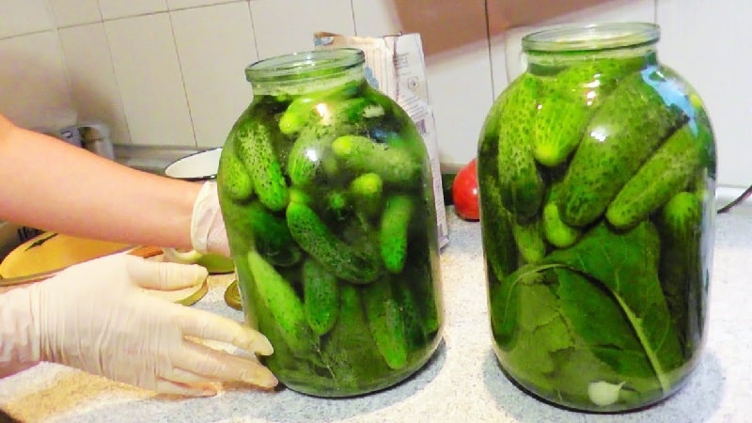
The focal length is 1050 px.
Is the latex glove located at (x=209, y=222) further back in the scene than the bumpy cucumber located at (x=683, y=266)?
yes
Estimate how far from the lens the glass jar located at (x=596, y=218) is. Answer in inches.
24 in
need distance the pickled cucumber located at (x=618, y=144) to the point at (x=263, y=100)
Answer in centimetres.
24 cm
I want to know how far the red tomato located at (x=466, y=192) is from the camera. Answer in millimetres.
1048 mm
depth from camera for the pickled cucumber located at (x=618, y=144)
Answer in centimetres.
61 cm
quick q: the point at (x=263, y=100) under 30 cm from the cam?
no
